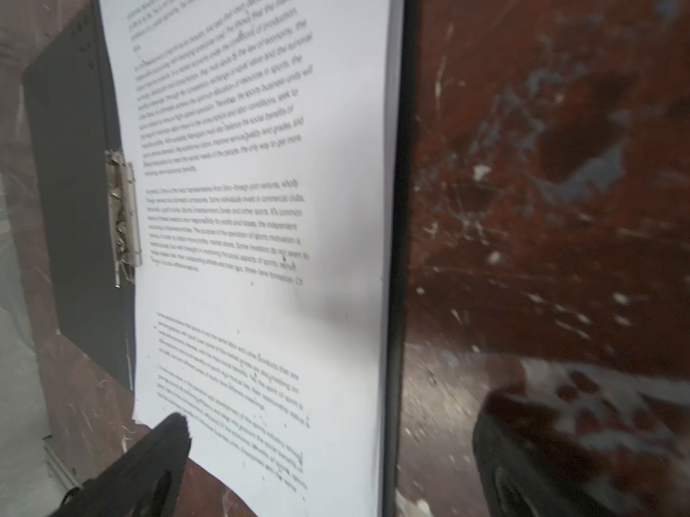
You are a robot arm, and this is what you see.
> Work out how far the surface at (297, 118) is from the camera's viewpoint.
12.2 centimeters
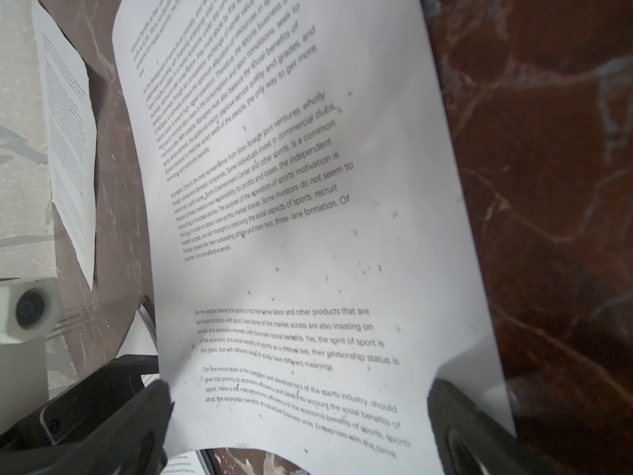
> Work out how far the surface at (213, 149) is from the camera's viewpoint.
14.9 centimeters
